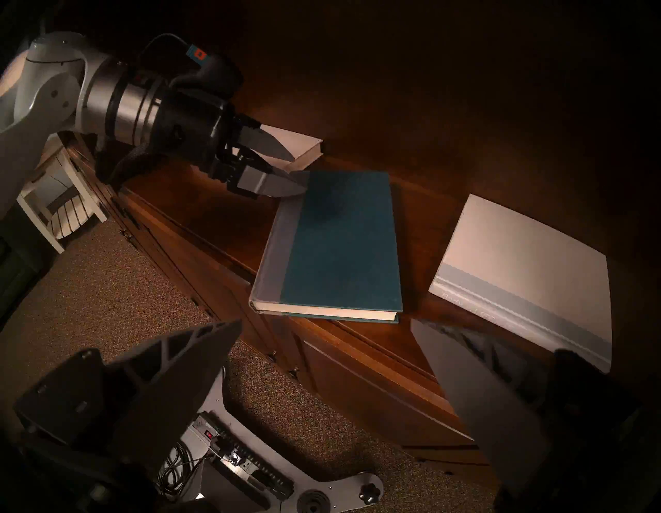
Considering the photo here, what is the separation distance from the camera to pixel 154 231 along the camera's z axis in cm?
45.6

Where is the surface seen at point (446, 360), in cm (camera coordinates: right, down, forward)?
(4.1, 3.6, 8.1)

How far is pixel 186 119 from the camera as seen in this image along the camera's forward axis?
8.44 inches

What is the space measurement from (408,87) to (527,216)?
26.1cm

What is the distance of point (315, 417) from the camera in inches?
33.64

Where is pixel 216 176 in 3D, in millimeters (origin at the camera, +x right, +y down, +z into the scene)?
(-102, -73, 227)

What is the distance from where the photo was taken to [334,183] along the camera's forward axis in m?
0.381

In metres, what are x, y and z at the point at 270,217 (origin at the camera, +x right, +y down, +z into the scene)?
(-0.085, -0.057, 0.385)

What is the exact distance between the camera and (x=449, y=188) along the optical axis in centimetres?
39.5

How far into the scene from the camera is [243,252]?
0.345 meters

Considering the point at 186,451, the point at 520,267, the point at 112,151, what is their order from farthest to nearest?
1. the point at 186,451
2. the point at 520,267
3. the point at 112,151

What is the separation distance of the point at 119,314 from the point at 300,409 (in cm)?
102.4

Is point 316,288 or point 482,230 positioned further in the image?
point 482,230

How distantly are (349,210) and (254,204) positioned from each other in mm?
164

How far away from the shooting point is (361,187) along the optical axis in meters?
0.374

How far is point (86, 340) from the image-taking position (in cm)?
104.3

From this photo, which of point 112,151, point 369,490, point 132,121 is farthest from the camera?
point 369,490

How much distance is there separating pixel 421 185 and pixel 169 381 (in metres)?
0.438

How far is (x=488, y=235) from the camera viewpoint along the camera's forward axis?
32.2 centimetres

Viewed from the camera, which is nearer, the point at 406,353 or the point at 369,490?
the point at 406,353

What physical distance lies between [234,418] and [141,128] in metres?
0.895

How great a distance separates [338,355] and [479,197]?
1.033 ft

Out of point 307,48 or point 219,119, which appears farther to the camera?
point 307,48
